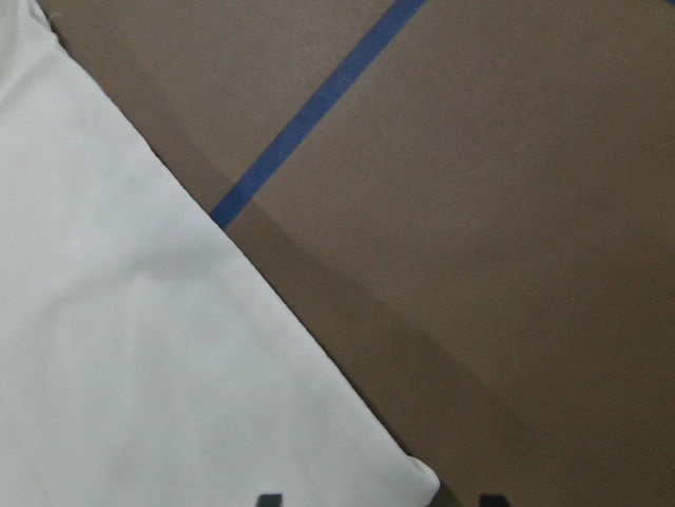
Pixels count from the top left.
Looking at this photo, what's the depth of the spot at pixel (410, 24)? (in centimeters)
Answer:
around 19.3 cm
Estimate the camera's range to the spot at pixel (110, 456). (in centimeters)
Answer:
around 19.9 cm
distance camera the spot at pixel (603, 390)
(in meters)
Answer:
around 0.159 m
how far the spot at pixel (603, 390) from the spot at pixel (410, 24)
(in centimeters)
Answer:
around 15.1 cm
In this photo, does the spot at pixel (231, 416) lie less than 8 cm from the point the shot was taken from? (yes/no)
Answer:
no
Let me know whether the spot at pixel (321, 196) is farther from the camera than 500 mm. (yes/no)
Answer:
no
